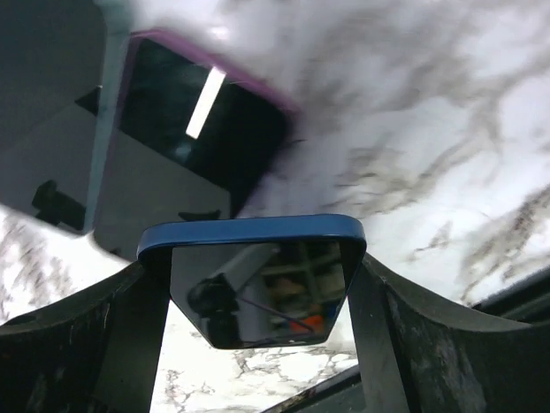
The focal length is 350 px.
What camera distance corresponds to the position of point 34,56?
13.3 cm

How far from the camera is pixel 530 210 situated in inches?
6.49

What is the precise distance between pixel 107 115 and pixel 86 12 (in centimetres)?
4.0

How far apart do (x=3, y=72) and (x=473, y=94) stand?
187 millimetres

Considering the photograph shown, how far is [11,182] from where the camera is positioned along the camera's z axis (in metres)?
0.184

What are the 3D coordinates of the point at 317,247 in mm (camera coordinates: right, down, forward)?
(13, 12, 105)

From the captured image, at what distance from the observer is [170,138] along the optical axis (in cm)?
15.2

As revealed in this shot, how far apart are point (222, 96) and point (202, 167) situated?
0.123ft

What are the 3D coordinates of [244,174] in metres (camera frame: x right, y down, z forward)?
(-0.014, -0.015, 0.161)

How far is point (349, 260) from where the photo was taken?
11.4 cm

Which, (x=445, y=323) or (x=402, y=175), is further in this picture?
(x=402, y=175)

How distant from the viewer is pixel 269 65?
135 millimetres

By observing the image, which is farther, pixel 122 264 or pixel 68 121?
pixel 122 264

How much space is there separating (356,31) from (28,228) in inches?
8.87

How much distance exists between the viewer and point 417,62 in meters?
0.128

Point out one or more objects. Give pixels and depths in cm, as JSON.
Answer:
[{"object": "phone", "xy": [264, 276], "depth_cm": 12.1}]

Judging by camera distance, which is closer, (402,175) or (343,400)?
(402,175)

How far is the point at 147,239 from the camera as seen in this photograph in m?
0.102
